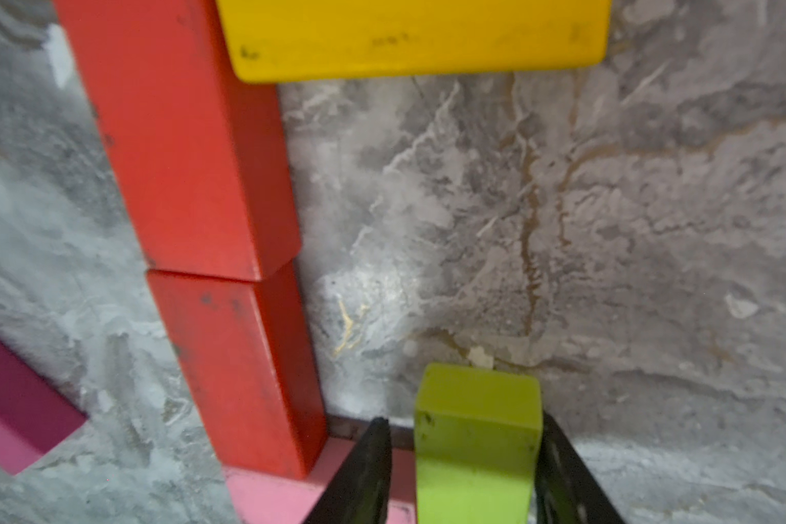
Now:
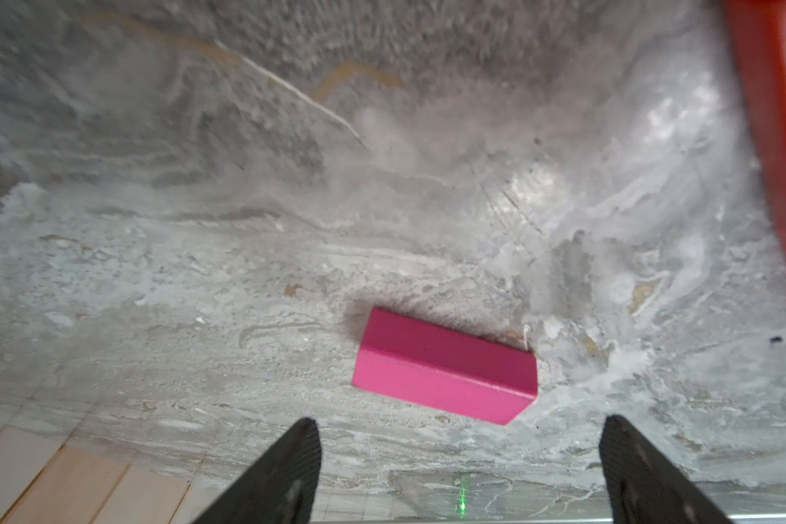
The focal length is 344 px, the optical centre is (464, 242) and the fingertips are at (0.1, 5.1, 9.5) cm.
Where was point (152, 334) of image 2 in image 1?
out of view
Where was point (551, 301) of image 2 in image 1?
[104, 377]
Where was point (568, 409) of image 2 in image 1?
[117, 493]
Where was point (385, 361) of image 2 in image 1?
out of view
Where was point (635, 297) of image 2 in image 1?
[166, 409]
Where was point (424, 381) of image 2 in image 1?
out of view
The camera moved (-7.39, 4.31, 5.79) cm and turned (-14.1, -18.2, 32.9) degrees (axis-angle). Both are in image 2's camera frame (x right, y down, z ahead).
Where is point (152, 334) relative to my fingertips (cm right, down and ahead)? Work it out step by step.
In image 1: out of view, so can't triangulate
Depth by eye ≈ 14.4 cm
Right of the camera ≈ -13.1 cm
Down from the camera ≈ 3.6 cm
Offset = (right, down, depth) - fingertips = (-13.1, 3.6, 14.4) - (0.1, 5.1, 9.5) = (-13.2, -1.5, 4.9) cm
Between the fingers? no
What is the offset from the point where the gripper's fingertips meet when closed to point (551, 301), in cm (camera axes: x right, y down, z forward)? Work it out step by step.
In image 1: (104, 377)
Lens distortion: small
With the camera's turn undone = (104, 377) rotated by (14.1, 18.2, -32.9) degrees = (367, 374)
Shift in x = 367 - 551 = -184 px
Pixels from centre = 367 - 464 = -97 px
Depth = (focal length · move right - pixels from centre · move ahead) / shift = (344 · (-7.39) - (-97) · 5.79) / (-184) = (-2542.16 - (-561.63)) / (-184) = -1980.53 / (-184) = 10.8 cm
Right of the camera ≈ 2.7 cm
Down from the camera ≈ 1.7 cm
Offset = (right, down, depth) - fingertips = (2.7, 1.7, 10.8) - (0.1, 5.1, 9.5) = (2.6, -3.4, 1.3) cm
Between the fingers? no
